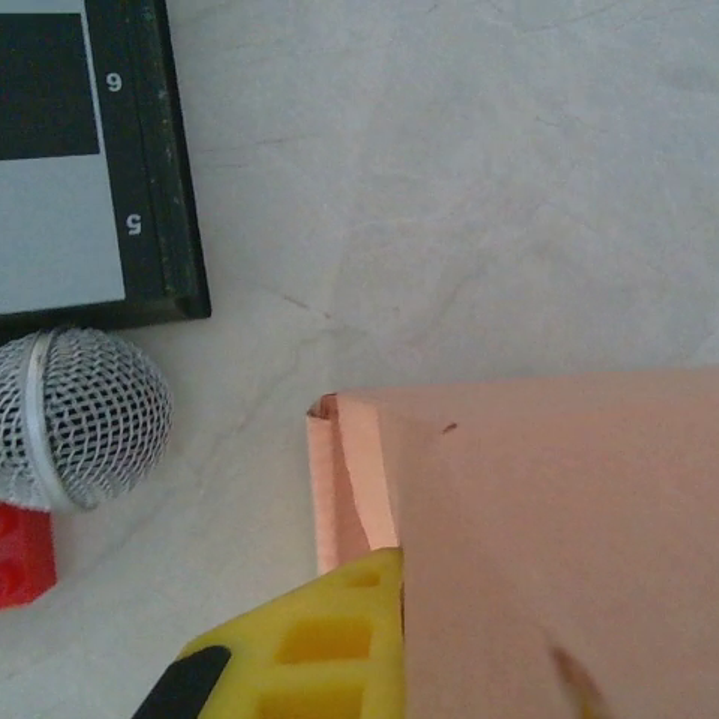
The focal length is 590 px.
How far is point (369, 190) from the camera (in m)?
0.213
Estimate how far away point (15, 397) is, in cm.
13.8
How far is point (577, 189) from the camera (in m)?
0.231
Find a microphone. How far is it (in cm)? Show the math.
Position in the image: (54, 423)
Opposite edges: (54, 331), (54, 510)
Apparent span = 510 - 331 = 179 px
True span ≈ 4.5 cm
Distance = focal length * true span / apparent span = 590 * 4.5 / 179 = 14.8 cm
